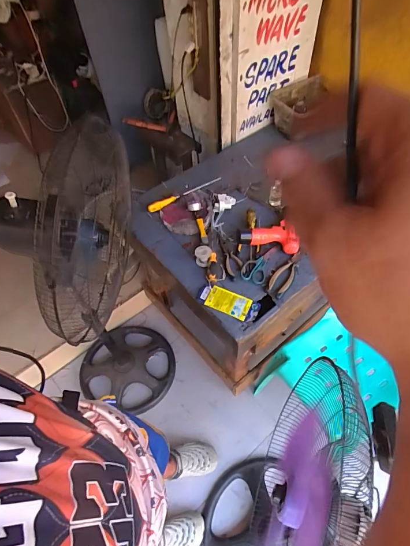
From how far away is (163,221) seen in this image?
3.755 feet

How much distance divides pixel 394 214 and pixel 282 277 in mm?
889

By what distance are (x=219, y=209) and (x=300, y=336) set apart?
0.522 meters

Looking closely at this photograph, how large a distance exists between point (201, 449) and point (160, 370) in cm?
40.0

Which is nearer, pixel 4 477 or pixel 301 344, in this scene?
pixel 4 477

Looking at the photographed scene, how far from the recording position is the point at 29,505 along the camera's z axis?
0.743ft

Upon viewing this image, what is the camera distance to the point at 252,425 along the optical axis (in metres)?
1.318

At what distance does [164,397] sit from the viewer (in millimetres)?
1428

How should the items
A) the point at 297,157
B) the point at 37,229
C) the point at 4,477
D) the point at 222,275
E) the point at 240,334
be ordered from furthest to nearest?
the point at 222,275
the point at 240,334
the point at 37,229
the point at 4,477
the point at 297,157

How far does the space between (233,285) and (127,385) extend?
78.1 centimetres

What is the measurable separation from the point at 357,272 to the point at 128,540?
34.3 cm

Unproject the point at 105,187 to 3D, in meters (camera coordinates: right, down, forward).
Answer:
(-0.582, -0.490, 2.138)

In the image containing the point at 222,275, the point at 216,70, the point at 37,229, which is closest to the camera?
the point at 37,229

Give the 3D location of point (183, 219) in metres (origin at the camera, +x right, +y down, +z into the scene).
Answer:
(-0.059, -0.162, 1.129)

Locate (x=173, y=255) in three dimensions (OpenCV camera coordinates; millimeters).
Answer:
(-88, -42, 1075)

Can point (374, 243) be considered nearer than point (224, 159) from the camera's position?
Yes

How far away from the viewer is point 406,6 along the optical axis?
3.736 feet

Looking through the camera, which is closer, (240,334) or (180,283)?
(240,334)

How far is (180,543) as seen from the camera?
1.062 m

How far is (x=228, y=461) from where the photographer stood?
1268mm

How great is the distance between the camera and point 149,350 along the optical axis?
1.555 m

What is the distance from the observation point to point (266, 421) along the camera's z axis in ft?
4.269

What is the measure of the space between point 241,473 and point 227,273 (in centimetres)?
81.8
